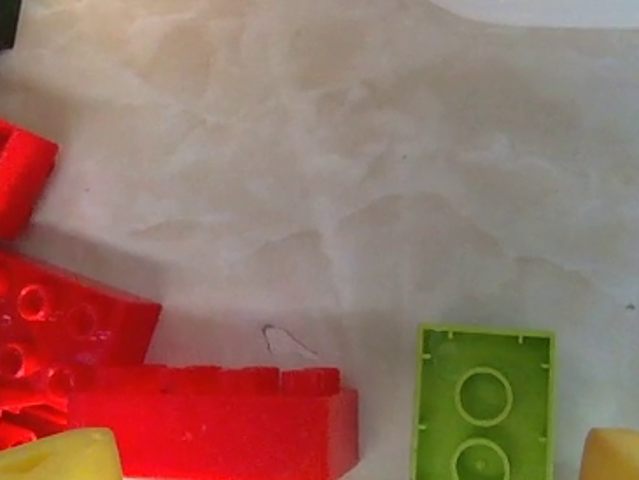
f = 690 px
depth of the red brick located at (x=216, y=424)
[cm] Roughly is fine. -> Approx. 16 centimeters
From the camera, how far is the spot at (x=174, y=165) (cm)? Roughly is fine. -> Approx. 20 centimeters
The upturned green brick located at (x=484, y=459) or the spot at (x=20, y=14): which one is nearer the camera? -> The upturned green brick located at (x=484, y=459)
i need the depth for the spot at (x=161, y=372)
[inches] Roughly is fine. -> Approx. 7 inches
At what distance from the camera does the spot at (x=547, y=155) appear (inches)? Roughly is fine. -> Approx. 7 inches
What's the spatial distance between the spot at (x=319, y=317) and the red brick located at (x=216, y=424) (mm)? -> Approx. 42 millimeters
